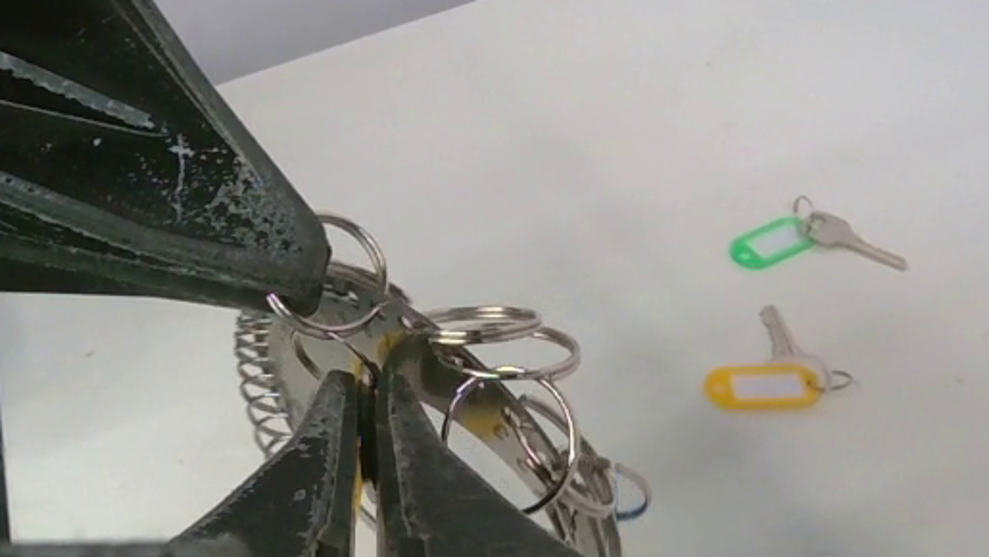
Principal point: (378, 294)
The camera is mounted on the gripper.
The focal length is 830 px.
Locate the green tag in 3D relative to the camera. Output x, y, z in centimeters, where the axes are x right, y down, z forward.
(20.8, -2.8, 43.2)
What would the camera-frame (x right, y down, z forward) coordinates of the orange-tagged key be, in centimeters, if you shifted the origin to the gripper's fingertips?
(16.8, 2.4, 22.2)
